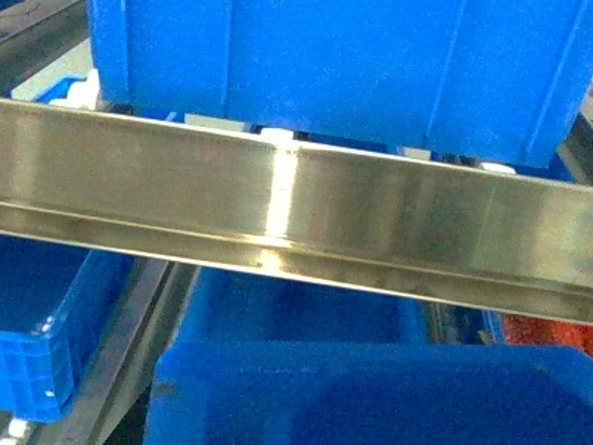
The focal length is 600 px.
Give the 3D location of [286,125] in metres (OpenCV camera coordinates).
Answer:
(-0.007, -0.065, 0.399)

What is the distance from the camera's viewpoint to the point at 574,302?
39.4 centimetres

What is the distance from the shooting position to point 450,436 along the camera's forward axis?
0.064 meters

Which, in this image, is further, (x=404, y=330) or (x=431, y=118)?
(x=404, y=330)

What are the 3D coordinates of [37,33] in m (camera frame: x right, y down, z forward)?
(-0.213, -0.157, 0.486)

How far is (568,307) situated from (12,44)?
444mm

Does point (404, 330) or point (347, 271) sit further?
point (404, 330)

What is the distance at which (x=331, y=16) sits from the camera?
35.4 centimetres

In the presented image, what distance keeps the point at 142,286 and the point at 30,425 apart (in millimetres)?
296

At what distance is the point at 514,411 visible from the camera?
2.59 inches

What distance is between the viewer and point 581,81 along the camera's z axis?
36.6 centimetres

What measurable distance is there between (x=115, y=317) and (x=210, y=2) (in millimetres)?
709

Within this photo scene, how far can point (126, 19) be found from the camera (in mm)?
366

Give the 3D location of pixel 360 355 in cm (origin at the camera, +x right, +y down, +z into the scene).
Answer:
(0.8, 1.6, 7.1)

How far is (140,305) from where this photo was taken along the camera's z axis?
98.6 cm

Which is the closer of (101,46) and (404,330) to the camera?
(101,46)

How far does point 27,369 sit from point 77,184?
0.485 metres

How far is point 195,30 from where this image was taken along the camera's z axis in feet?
1.206

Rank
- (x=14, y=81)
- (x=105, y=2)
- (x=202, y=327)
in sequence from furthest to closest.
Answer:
(x=202, y=327), (x=14, y=81), (x=105, y=2)

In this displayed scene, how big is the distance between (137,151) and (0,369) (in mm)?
550

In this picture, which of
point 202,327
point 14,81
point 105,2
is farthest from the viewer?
point 202,327

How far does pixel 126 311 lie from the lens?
3.190ft

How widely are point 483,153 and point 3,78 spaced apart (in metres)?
0.353
